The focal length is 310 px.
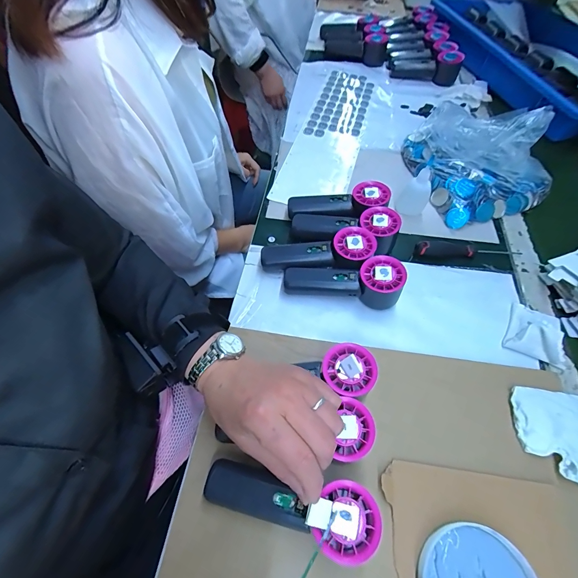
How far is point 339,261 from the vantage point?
1.400ft

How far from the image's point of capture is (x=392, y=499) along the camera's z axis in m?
0.311

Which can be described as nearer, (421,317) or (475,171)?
(421,317)

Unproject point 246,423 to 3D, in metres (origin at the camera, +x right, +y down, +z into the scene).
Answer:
(-0.032, 0.103, 0.240)

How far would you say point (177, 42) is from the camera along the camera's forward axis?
35.6 cm

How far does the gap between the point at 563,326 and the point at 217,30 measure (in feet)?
3.484

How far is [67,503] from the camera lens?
0.650 ft

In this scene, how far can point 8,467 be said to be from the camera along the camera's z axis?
16.9cm

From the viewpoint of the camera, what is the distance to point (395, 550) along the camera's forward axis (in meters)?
0.293

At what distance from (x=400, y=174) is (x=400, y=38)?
0.573 metres

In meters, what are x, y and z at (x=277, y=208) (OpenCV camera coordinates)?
(-0.020, -0.137, 0.536)

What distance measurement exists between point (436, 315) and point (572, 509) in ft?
0.755

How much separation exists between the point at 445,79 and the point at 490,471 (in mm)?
838

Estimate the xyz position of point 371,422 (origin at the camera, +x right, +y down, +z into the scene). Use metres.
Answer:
(0.080, 0.129, 0.303)

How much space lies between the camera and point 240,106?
1.204 metres

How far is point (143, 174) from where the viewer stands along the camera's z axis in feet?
1.212

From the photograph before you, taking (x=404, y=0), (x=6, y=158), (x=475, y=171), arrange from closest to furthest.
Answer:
(x=6, y=158) < (x=475, y=171) < (x=404, y=0)

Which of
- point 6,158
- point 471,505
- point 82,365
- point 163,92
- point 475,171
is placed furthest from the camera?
point 475,171

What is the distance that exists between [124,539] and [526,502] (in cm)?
43.6

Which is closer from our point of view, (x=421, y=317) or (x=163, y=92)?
(x=163, y=92)

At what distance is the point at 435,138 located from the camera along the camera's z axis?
22.85 inches

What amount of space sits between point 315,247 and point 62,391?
32.8 centimetres

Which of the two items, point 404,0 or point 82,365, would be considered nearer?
point 82,365
